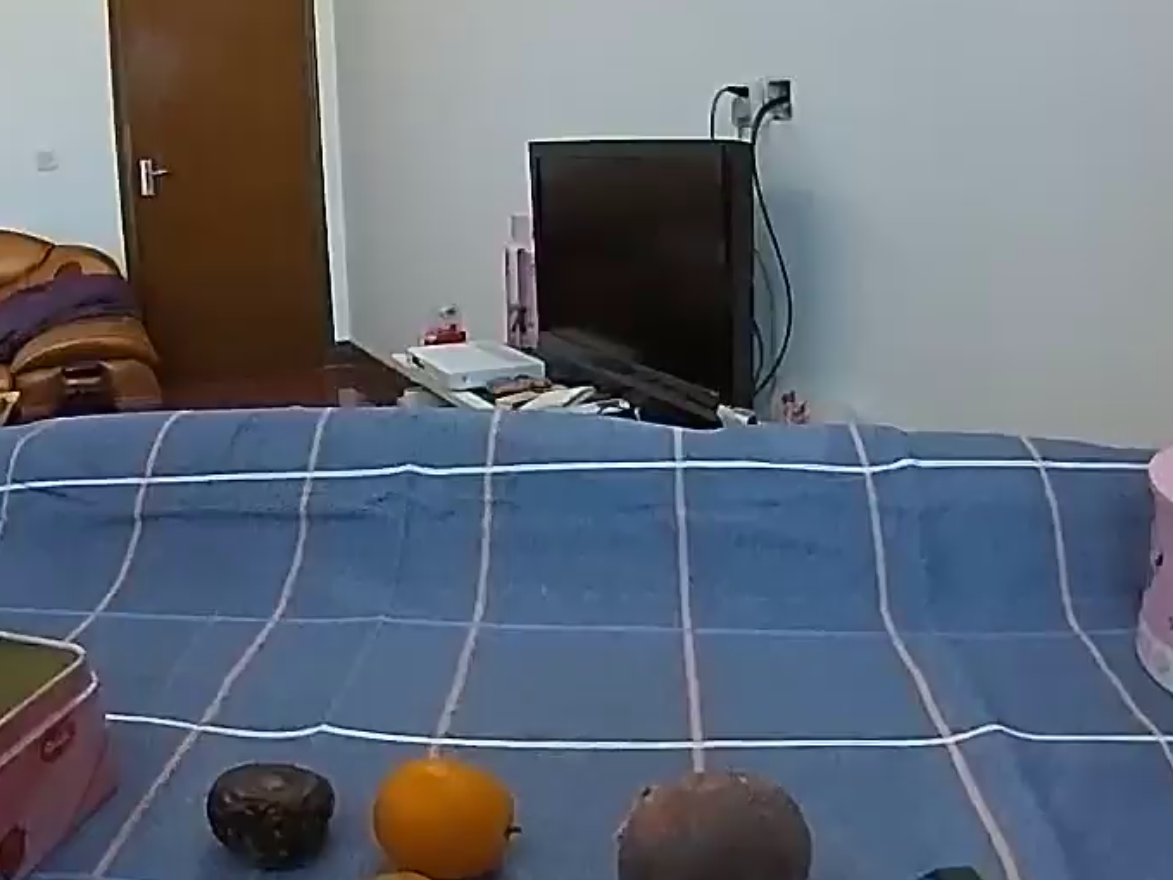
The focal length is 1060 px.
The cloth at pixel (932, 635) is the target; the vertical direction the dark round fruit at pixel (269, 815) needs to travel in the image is up.
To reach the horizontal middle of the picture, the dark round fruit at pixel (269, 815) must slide right.
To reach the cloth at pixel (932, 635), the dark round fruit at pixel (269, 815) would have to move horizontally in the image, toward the right.
